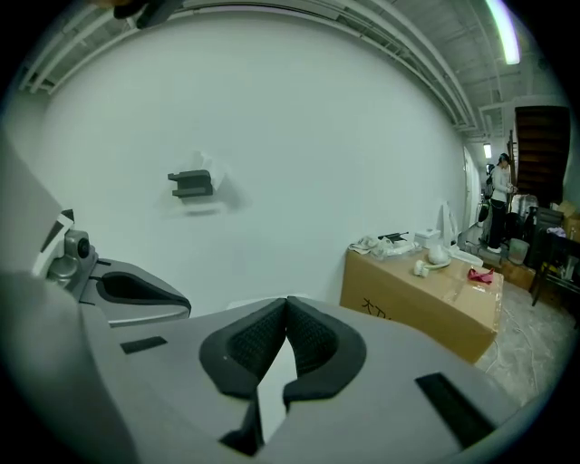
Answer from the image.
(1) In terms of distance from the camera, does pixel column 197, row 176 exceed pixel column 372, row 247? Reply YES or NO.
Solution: NO
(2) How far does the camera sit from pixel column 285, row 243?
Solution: 0.697 m
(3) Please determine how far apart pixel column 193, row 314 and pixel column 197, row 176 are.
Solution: 0.750 m
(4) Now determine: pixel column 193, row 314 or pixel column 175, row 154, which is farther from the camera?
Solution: pixel column 193, row 314
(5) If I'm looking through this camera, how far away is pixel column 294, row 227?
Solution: 0.697 m
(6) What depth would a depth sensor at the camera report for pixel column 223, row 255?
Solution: 0.625 m
